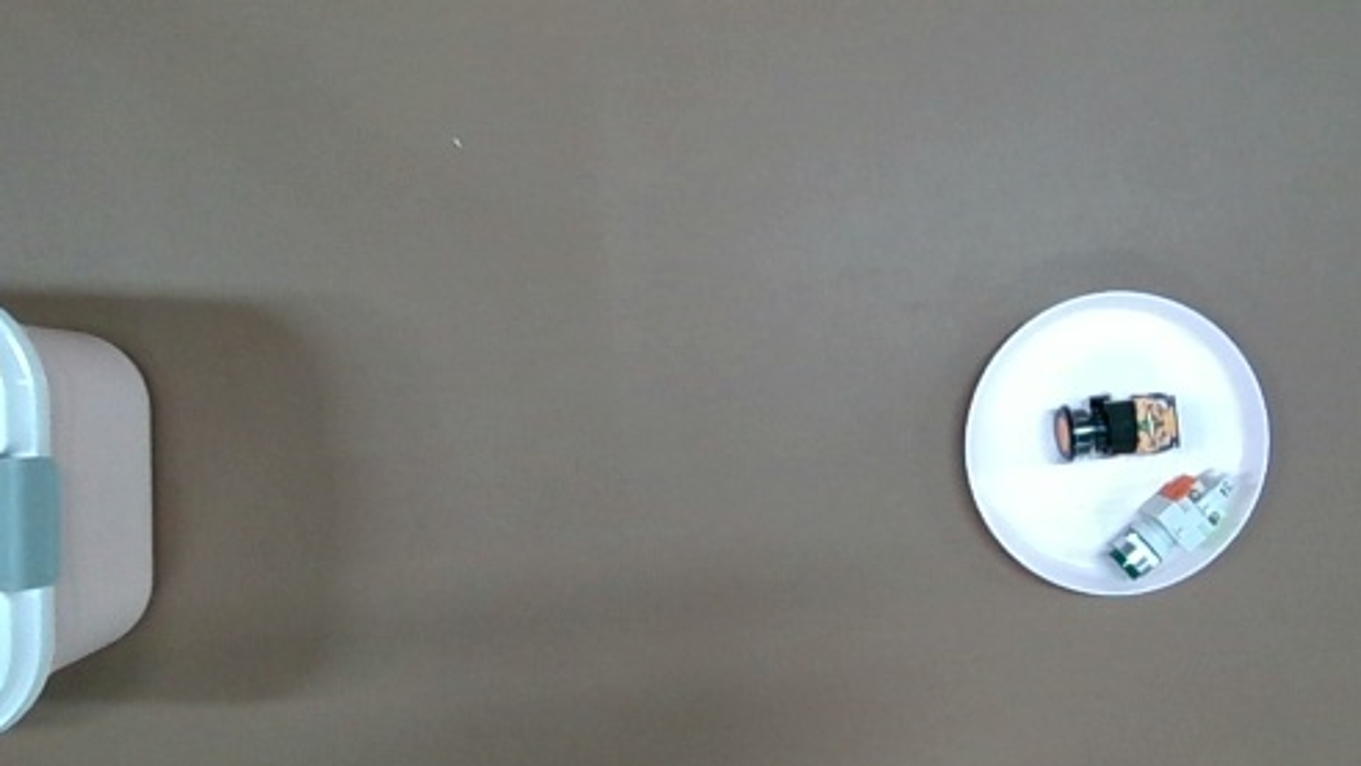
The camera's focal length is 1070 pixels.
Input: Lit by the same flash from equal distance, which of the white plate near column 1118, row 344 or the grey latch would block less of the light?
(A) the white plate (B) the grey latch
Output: (B) the grey latch
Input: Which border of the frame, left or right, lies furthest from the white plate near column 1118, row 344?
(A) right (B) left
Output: (B) left
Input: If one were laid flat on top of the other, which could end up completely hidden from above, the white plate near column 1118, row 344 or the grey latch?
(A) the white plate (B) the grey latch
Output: (B) the grey latch
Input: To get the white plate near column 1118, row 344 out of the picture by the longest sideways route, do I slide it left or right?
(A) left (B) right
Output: (A) left
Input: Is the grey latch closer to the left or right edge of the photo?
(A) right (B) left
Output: (B) left
